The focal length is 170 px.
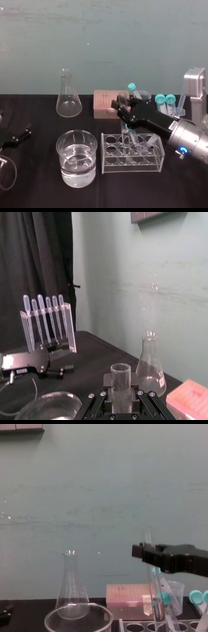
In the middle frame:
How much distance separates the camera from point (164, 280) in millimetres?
737

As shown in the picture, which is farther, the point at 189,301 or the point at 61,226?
the point at 61,226

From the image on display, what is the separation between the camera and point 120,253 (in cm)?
93.6

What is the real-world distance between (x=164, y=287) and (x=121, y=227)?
15.68 inches

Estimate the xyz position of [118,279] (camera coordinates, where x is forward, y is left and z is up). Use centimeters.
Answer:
(100.3, -8.4, 21.2)

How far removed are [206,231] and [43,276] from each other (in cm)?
74.5

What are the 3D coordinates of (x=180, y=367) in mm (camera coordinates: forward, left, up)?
(763, -351, -238)

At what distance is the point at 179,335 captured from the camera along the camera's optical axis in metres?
0.730

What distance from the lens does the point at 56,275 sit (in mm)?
915

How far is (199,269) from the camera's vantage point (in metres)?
0.603

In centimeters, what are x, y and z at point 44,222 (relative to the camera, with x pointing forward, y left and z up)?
(84.0, 28.7, 45.4)

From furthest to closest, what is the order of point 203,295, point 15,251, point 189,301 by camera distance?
1. point 15,251
2. point 189,301
3. point 203,295

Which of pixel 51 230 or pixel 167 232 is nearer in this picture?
pixel 167 232

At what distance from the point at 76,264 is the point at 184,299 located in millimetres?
980

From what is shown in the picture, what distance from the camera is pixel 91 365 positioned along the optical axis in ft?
1.857

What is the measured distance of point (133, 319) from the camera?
38.00 inches

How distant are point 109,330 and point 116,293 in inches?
11.69

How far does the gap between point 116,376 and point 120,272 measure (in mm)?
881

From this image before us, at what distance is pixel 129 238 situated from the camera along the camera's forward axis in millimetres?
852

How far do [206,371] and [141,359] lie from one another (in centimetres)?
42.2

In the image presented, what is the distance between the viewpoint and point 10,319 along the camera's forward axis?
113.6 centimetres

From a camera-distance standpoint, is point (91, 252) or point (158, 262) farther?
point (91, 252)

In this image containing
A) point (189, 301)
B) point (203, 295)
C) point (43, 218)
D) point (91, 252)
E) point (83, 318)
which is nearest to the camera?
point (203, 295)
